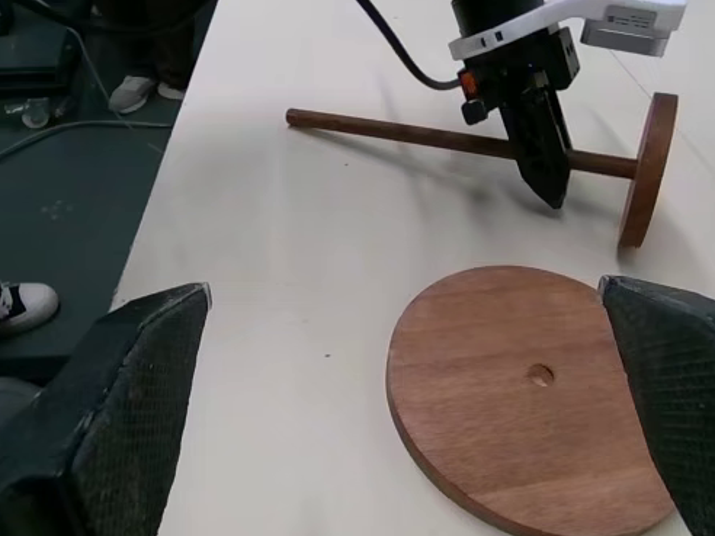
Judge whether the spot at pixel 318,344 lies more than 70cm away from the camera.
No

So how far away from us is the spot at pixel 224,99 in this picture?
43.3cm

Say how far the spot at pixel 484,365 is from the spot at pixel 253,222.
15.6cm

